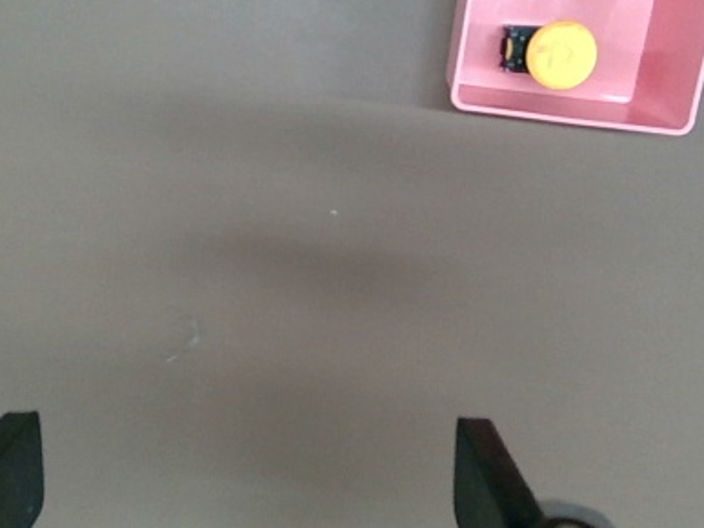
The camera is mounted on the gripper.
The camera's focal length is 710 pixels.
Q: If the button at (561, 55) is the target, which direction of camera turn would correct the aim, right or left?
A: Right
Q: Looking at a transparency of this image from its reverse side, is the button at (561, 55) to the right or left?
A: Left
